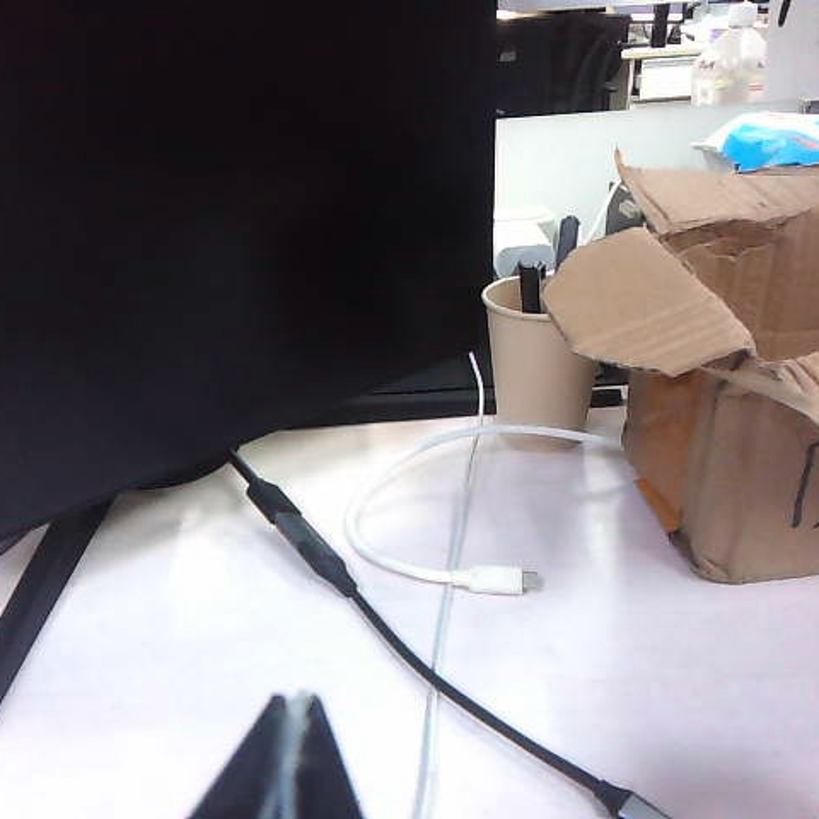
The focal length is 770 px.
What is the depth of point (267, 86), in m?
0.338
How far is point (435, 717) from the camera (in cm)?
30.3
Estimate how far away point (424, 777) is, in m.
0.280
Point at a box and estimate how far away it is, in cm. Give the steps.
Position in the image: (753, 311)
Endpoints: (726, 174), (726, 580)
Size in pixels = 580 - 174 = 406 px
Physical size ≈ 20.1 cm
Distance from the camera = focal length * physical size / size in pixels = 770 * 20.1 / 406 = 38.1 cm
